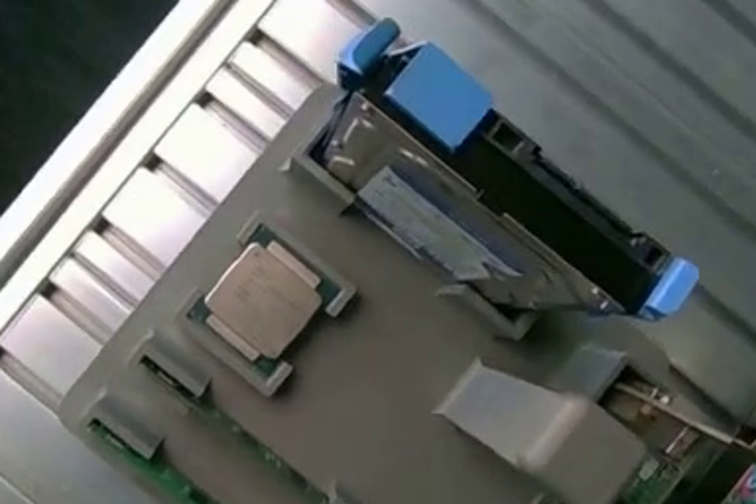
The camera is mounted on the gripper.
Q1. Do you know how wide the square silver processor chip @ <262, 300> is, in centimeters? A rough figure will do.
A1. around 4 cm

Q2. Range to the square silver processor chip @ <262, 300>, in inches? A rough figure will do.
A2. around 14 in

